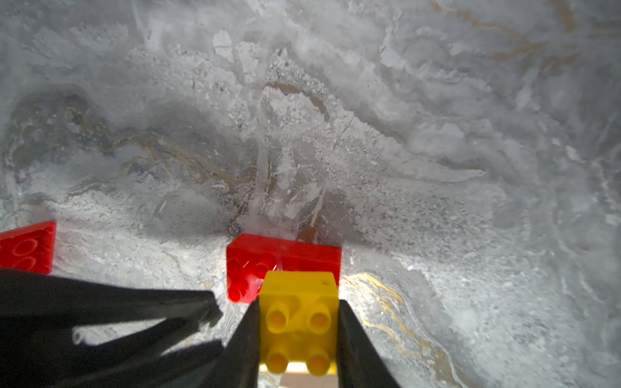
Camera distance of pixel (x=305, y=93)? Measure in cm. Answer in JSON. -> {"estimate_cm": 11.8}
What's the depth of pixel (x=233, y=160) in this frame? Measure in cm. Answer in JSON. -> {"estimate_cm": 13.3}
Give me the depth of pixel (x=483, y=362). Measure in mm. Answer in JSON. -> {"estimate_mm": 120}
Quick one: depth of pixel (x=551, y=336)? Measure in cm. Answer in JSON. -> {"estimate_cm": 11.1}
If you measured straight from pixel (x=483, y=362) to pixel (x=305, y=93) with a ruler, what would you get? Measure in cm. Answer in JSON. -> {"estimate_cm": 16.9}
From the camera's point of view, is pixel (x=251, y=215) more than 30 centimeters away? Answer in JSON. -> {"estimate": false}
